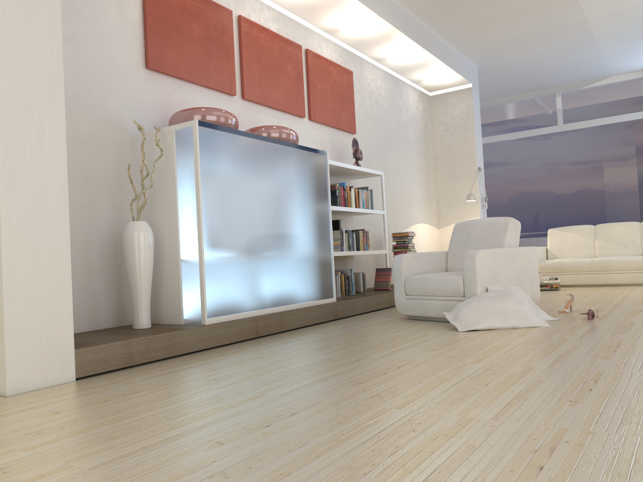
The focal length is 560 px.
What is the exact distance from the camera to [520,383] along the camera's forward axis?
2.35 metres

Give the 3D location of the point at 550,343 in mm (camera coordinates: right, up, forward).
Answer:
(1343, -602, 3268)

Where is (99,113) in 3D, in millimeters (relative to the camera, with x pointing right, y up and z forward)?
(-1570, 904, 3939)

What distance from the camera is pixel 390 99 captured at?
26.1 feet

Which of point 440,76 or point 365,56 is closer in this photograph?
point 365,56

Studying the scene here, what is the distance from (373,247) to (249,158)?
3.34 m

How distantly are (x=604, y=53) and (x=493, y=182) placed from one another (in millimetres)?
6883

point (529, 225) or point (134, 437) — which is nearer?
point (134, 437)

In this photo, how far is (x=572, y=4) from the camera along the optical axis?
22.9 feet

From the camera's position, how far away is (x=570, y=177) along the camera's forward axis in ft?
52.0

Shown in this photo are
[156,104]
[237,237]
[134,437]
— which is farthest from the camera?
[156,104]

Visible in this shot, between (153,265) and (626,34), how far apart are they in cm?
762

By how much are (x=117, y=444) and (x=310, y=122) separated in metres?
4.84

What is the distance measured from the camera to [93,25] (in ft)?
12.9

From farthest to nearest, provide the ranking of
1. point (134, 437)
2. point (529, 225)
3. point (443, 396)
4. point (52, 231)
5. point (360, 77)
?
point (529, 225) > point (360, 77) > point (52, 231) > point (443, 396) > point (134, 437)

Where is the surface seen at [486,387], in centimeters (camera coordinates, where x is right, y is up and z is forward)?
(68, -61, 230)

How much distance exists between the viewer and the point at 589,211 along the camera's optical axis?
15.9m

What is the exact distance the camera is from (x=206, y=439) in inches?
71.4

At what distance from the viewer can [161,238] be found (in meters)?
3.97

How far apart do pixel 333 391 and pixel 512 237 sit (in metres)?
2.94

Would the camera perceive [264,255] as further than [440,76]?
No

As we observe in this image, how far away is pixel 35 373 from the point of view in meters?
2.73

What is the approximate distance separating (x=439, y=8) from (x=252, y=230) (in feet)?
14.3
